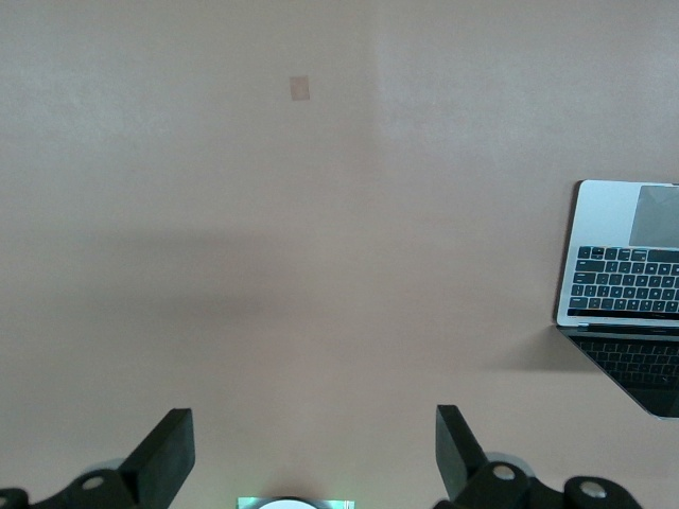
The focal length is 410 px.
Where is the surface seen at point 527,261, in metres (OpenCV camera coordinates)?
(0.263, 0.003, 0.582)

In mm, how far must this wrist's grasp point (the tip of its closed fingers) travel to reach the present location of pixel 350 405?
501

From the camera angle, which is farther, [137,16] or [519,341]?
[519,341]

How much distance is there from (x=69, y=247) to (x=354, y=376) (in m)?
0.46

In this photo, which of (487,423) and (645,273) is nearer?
(645,273)

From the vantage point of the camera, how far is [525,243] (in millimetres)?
576

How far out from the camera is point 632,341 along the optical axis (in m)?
0.57

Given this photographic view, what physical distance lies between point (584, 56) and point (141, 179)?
60.4 centimetres

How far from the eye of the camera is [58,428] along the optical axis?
0.65 meters

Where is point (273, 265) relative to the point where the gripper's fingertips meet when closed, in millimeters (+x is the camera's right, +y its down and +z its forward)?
(-89, -53, 422)

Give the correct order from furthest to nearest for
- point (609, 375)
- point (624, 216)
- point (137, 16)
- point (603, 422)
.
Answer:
point (603, 422)
point (624, 216)
point (137, 16)
point (609, 375)

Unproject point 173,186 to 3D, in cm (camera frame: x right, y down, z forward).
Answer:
(-23.2, -10.0, 56.2)

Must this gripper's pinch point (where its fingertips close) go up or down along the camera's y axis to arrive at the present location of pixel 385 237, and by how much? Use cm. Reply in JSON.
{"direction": "up", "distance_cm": 9.3}

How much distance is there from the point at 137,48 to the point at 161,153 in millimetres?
132

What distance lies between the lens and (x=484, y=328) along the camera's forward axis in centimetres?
60.6

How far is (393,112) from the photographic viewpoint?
0.54m

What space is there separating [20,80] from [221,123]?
264 millimetres

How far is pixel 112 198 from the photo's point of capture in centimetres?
56.6

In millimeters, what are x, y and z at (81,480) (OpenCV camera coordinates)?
(-66, 56, 103)

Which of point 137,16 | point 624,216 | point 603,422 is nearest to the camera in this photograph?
point 137,16

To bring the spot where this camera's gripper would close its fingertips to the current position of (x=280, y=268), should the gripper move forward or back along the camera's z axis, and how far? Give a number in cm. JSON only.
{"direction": "forward", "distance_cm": 42.3}

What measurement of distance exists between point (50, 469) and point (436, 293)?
2.249ft

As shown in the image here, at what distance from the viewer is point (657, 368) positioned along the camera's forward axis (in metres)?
0.50

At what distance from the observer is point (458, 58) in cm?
52.2

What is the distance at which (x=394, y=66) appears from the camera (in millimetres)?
524

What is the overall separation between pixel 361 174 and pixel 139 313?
382mm

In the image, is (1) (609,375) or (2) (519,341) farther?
(2) (519,341)
